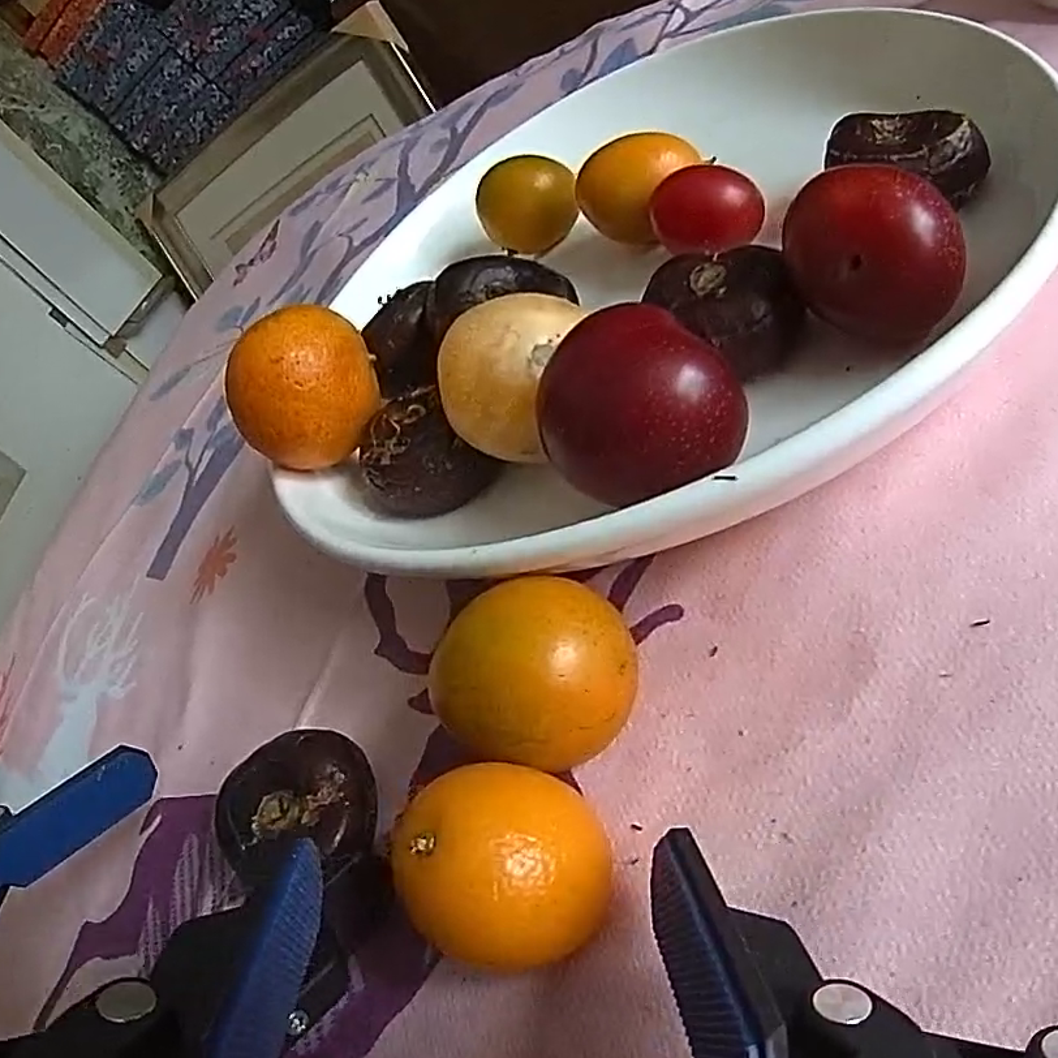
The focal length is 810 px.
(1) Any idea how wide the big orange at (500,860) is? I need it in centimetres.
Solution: approx. 3.6 centimetres
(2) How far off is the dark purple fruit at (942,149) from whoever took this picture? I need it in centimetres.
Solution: approx. 14.1 centimetres
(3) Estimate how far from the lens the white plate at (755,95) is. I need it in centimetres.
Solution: approx. 22.9 centimetres
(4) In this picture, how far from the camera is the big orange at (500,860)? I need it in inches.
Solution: approx. 4.8 inches
